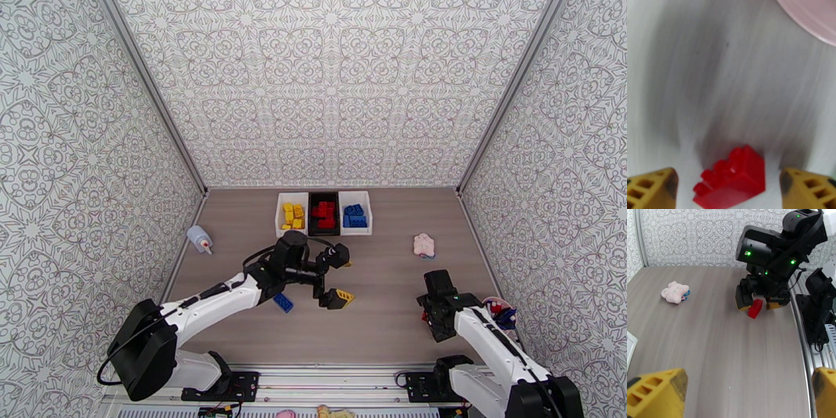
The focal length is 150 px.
How far is the spot at pixel x=684, y=253 from where the picture was taken? (in m)

roughly 0.618 m

Compute the norm of the vector from the spot at pixel x=724, y=225 to the spot at pixel x=774, y=396. (in m)

roughly 0.611 m

What distance separates the spot at pixel x=823, y=396 from the camera? (in m)

roughly 0.064 m

Next: the spot at pixel x=724, y=225 or the spot at pixel x=774, y=396, which is closer to the camera?

the spot at pixel x=774, y=396

I want to know how far the spot at pixel x=641, y=293 is from the camera. (in m)

roughly 0.465 m

Tell me the distance from the viewpoint to the spot at pixel x=772, y=341. (in m)

roughly 0.341 m

